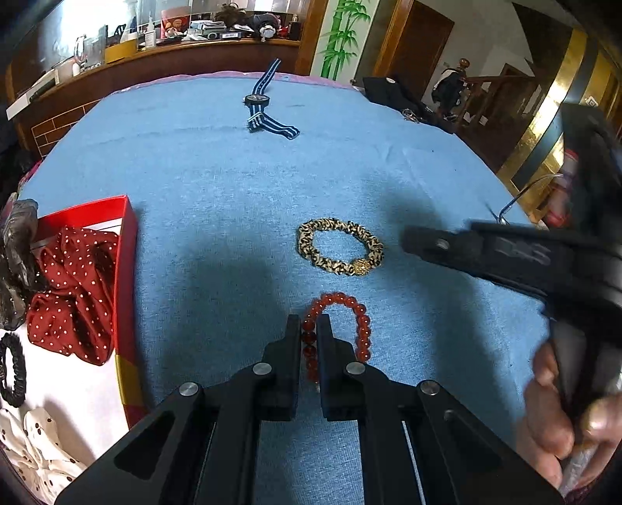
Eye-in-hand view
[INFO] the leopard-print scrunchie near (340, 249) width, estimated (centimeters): 6.9
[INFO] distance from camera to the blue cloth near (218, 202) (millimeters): 185
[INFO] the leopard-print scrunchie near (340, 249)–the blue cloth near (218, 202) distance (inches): 4.2
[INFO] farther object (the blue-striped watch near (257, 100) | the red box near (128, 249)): blue-striped watch
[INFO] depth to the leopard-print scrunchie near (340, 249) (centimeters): 18.3
